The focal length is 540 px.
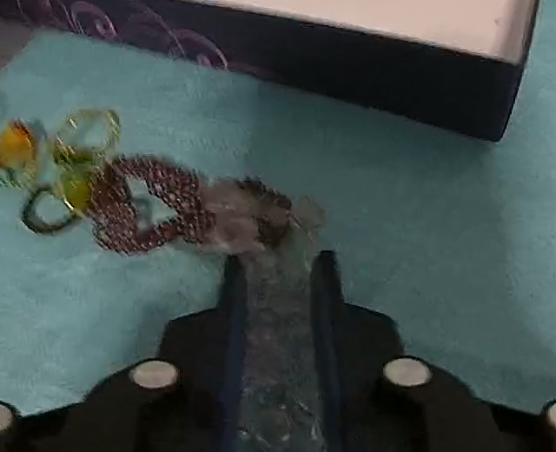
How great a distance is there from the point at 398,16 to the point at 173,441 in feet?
0.550

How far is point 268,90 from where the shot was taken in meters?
0.173

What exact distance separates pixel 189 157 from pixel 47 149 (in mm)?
54

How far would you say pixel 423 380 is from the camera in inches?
3.07

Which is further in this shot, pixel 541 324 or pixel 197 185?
pixel 197 185

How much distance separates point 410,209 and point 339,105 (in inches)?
1.74

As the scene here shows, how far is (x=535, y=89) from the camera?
0.159 metres

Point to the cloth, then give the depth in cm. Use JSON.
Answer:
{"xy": [446, 235], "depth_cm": 13.8}

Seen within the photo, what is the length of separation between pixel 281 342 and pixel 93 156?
8.8 centimetres

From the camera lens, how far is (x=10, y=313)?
0.142m

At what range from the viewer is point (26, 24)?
0.215 metres

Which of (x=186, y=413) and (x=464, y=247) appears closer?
(x=186, y=413)

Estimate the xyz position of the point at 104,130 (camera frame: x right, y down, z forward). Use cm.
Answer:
(-6.0, -3.2, 17.5)

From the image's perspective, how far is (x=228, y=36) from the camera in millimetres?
163

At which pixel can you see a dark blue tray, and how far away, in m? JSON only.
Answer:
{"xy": [238, 46], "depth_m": 0.166}

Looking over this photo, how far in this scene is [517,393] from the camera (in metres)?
0.114

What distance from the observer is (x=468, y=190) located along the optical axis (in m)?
0.144

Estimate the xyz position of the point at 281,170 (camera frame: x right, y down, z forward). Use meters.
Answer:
(0.001, -0.016, 0.157)

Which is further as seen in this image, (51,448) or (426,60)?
(426,60)

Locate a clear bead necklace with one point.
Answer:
(275, 324)
